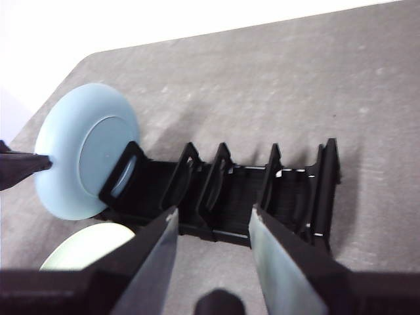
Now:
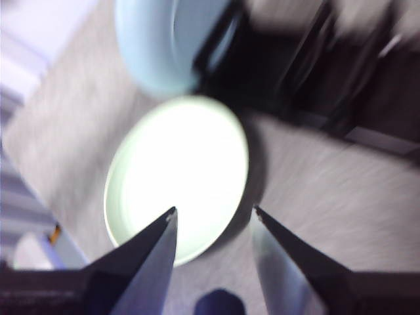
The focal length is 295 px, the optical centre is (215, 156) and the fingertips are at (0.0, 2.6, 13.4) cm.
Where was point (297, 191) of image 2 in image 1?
[185, 283]
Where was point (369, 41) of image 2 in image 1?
[213, 164]
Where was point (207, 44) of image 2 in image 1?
[110, 181]
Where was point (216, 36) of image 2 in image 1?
[116, 174]
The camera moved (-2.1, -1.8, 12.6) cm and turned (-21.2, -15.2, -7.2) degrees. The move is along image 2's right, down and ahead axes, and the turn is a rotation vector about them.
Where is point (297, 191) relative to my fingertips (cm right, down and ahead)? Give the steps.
In image 1: (185, 283)
Lens distortion: small
Corrected for the turn = (185, 283) rotated by (21.2, 15.2, 7.2) degrees = (256, 167)
Shift in x = 256 - 297 = -41 px
Pixels from centre = 256 - 215 = 41 px
Depth = (focal length * move right - pixels from centre * move ahead) / shift = (295 * (-2.1) - 41 * 12.6) / (-41) = (-619.5 - 516.6) / (-41) = -1136.1 / (-41) = 27.7 cm
Right of the camera = (x - centre x) * depth / focal length = (297 - 215) * 27.7 / 295 = 7.7 cm
Down from the camera = (y - centre y) * depth / focal length = (191 - 156) * 27.7 / 295 = 3.3 cm
From the fingertips = (right, down, depth) - fingertips = (7.7, 3.3, 27.7) - (0.0, 2.6, 13.4) = (7.7, 0.7, 14.3) cm
Would the fingertips close on that exact spot? no
